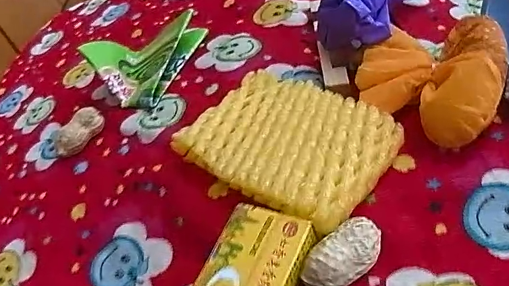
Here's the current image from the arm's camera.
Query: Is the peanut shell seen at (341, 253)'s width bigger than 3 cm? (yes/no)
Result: no
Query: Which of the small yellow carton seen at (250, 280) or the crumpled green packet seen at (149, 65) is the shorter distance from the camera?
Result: the small yellow carton
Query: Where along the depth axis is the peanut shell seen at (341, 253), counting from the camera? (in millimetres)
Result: 119 mm
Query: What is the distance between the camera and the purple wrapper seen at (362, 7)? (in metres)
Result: 0.16 m
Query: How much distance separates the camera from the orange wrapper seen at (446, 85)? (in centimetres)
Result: 13 cm
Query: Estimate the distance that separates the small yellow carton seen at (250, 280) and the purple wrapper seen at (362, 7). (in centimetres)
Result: 12 cm
